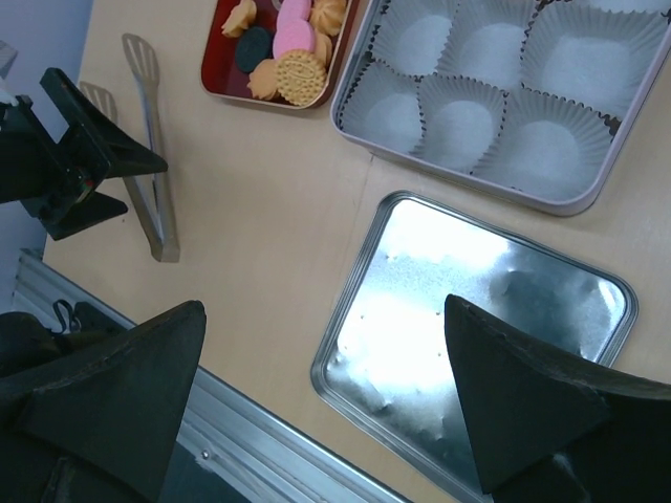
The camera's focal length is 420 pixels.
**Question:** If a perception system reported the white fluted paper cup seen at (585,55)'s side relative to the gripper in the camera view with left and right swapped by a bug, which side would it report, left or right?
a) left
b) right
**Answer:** a)

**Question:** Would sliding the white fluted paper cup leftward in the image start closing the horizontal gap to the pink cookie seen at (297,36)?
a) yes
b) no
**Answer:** a)

